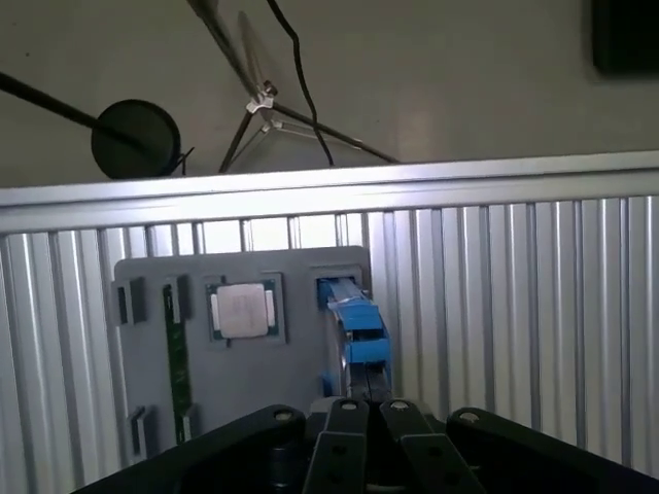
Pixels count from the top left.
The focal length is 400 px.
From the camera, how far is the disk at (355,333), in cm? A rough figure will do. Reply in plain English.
The z-distance from the camera to the disk at (355,333) is 17 centimeters.
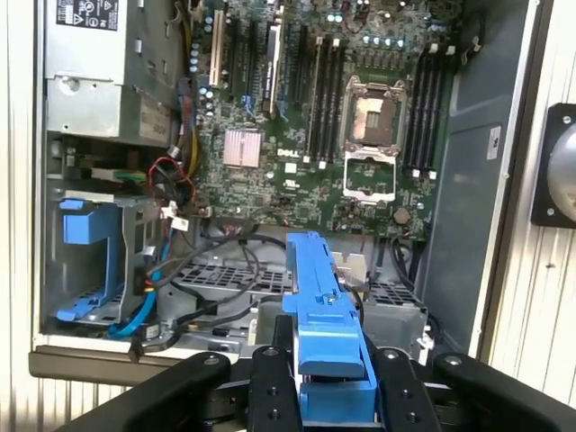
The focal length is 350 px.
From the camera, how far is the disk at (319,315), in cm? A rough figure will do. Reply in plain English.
The z-distance from the camera to the disk at (319,315) is 11 centimeters.
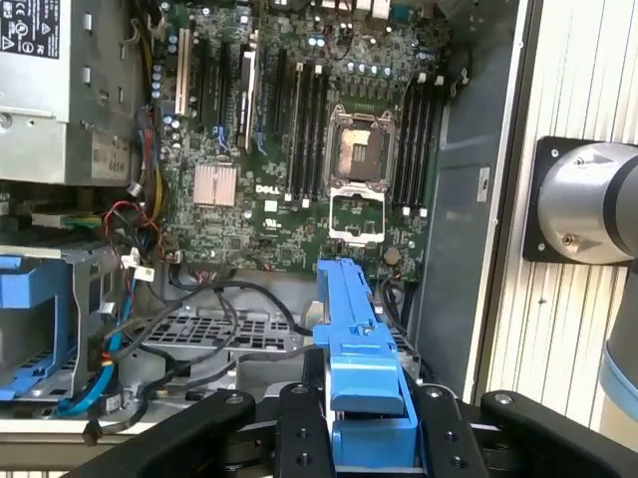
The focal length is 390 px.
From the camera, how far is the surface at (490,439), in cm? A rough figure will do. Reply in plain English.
The z-distance from the camera to the surface at (490,439) is 10 centimeters.
